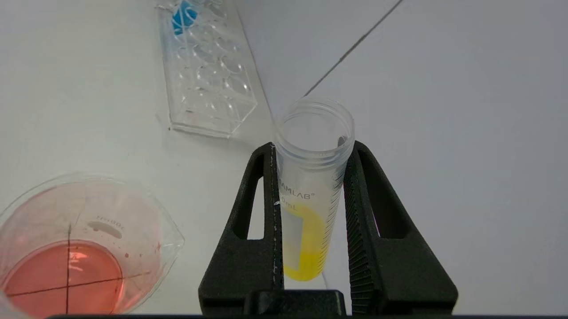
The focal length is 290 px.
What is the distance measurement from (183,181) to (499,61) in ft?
1.079

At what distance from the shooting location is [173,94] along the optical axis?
1.215ft

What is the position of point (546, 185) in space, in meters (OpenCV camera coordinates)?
(0.203, 0.018, 0.223)

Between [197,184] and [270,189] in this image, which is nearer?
[270,189]

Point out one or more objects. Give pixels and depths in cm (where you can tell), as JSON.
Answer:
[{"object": "beaker", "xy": [84, 248]}, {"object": "tube", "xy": [310, 190], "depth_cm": 9.5}]

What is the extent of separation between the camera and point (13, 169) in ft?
0.735

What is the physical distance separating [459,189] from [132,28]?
44.5 centimetres

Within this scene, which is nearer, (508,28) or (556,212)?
(556,212)

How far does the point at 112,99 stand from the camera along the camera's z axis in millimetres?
313

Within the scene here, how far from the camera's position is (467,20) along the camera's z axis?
27.9 cm

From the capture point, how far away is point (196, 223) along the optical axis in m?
0.300

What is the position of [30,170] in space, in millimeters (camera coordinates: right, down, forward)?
(-206, 6, 231)

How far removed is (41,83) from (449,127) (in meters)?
0.395

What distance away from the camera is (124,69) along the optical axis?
346 millimetres

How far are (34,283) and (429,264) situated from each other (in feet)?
0.823

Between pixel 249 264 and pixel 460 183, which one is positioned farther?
pixel 460 183

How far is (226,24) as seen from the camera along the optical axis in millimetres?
559

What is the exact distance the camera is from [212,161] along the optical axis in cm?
36.0
